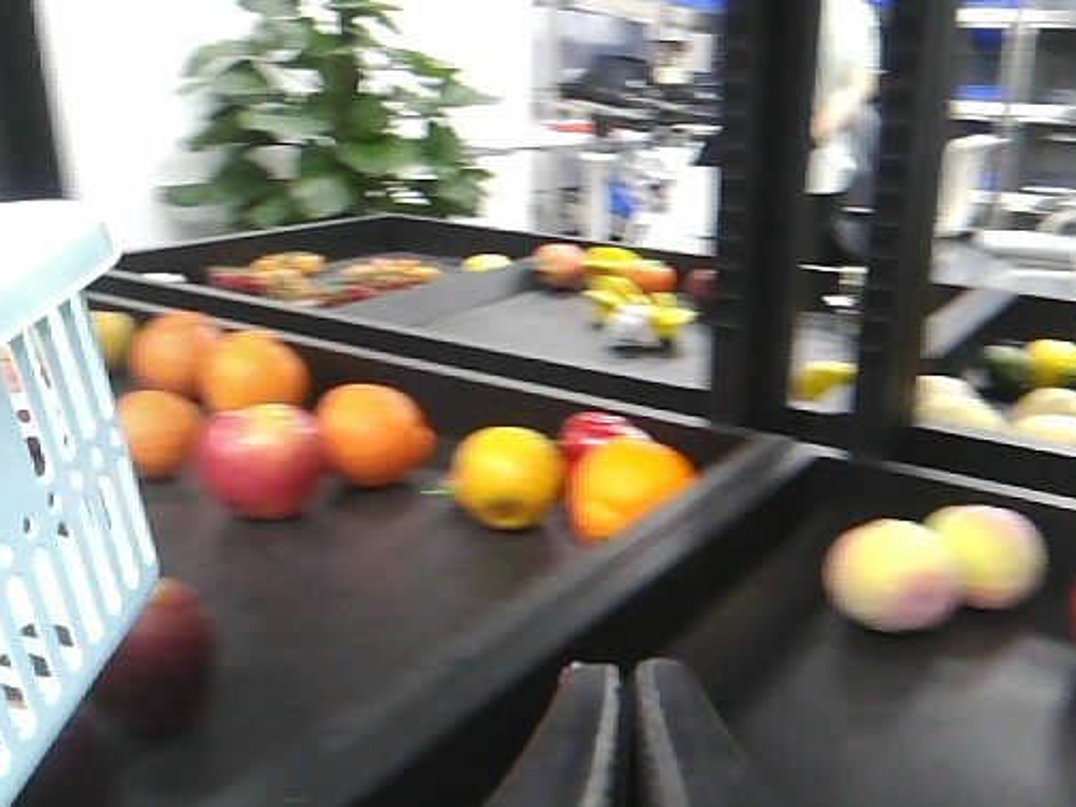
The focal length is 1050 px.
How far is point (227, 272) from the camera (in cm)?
168.2
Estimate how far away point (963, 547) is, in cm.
74.2
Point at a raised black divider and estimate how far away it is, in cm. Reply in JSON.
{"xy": [477, 686], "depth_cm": 52.5}
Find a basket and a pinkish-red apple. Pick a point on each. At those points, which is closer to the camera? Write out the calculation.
Basket: pixel (37, 513), depth ~ 34.1 cm
Pinkish-red apple: pixel (259, 460), depth ~ 82.8 cm
Compare the depths: 34.1 < 82.8
Closer: basket
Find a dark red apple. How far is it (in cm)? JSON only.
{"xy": [156, 650], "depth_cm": 55.5}
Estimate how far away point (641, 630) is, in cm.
63.6
